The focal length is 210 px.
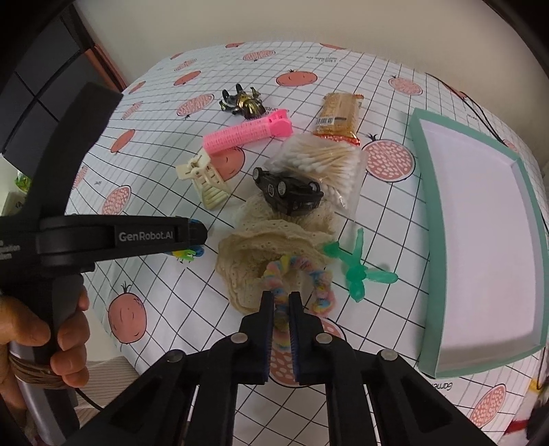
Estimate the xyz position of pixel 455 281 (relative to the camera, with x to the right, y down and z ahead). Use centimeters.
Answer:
(16.8, 3.7, 14.5)

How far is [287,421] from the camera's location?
13.3 cm

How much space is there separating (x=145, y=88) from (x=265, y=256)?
2.146 ft

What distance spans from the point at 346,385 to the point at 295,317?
47 mm

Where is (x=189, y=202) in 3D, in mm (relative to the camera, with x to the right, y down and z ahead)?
(-99, -44, 219)

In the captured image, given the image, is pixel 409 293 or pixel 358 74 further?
pixel 358 74

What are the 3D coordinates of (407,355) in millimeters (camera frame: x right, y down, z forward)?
(111, 97, 136)

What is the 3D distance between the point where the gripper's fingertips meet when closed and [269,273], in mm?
19

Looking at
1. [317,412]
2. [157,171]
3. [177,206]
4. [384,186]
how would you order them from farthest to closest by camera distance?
1. [157,171]
2. [177,206]
3. [384,186]
4. [317,412]

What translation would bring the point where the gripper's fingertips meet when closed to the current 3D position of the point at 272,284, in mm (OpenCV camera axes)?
(-5, -10, 1)

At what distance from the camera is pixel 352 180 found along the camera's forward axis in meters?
0.170

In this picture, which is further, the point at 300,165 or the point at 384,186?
the point at 384,186

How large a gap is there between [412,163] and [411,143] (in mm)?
36

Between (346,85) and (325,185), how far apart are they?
233 mm

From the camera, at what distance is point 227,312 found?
0.569 feet

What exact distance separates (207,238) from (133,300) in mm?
117

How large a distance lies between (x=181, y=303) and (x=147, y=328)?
56 millimetres

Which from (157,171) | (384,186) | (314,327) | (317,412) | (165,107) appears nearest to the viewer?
(314,327)

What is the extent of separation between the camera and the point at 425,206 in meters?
0.175

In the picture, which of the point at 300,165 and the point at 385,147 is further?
the point at 385,147

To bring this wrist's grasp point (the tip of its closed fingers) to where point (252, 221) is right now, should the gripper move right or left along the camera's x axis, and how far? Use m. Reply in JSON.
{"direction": "left", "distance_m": 0.022}

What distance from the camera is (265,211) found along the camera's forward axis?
175 mm

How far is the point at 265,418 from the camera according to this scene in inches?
5.38

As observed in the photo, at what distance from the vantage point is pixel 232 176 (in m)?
0.220

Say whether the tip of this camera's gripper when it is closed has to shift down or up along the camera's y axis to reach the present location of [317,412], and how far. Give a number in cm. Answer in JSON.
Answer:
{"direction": "down", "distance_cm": 10.8}

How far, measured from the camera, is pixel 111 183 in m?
0.269

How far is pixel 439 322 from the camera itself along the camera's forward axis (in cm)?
12.0
